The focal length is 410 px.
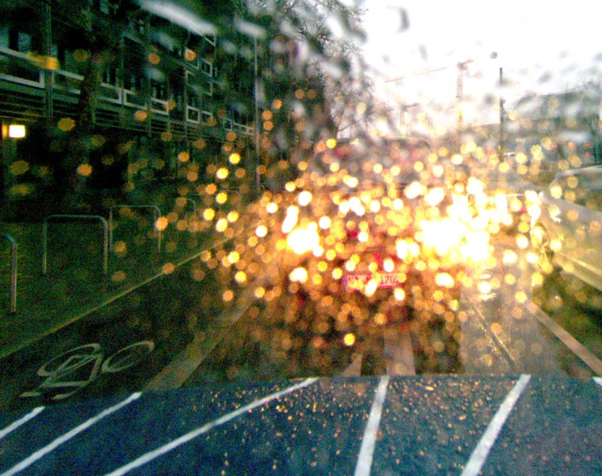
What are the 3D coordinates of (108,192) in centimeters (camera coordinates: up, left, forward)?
(265, 964, 2420)

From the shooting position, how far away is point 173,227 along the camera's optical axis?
12243 mm

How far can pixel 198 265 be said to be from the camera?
26.5 feet

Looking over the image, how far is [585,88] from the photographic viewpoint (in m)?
55.8

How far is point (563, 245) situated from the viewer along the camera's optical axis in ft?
14.4

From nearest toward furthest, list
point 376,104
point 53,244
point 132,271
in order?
point 132,271
point 53,244
point 376,104

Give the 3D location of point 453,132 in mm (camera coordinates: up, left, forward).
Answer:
(13425, -19868, 49649)

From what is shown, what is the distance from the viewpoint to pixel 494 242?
9.09 metres

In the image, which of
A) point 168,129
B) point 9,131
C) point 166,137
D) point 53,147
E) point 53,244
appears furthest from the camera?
point 166,137

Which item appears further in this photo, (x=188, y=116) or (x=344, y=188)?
(x=188, y=116)

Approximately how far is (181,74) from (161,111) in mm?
6152

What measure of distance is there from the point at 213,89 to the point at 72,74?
46.3 feet

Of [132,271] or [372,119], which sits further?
[372,119]

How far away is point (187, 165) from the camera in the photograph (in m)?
33.3

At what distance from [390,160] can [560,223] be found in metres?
2.27

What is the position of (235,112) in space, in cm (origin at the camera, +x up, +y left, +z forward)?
(1172, 565, 3909)

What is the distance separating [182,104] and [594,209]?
32.0 meters

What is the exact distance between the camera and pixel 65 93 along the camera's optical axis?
61.6ft

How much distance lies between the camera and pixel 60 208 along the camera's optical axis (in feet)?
43.2

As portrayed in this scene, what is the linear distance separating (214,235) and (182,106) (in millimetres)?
24357

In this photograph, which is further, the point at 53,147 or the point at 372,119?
the point at 372,119

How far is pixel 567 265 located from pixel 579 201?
76cm

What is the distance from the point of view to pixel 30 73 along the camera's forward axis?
18.4 meters
